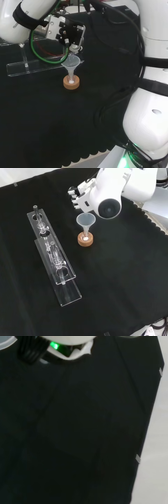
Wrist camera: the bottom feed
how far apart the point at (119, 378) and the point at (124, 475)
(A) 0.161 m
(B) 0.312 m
(B)
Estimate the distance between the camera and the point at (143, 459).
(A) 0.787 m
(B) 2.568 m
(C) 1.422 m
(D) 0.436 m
(A)
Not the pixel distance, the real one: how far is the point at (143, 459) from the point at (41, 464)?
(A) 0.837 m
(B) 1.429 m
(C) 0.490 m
(C)
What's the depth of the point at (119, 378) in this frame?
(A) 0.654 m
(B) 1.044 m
(A)
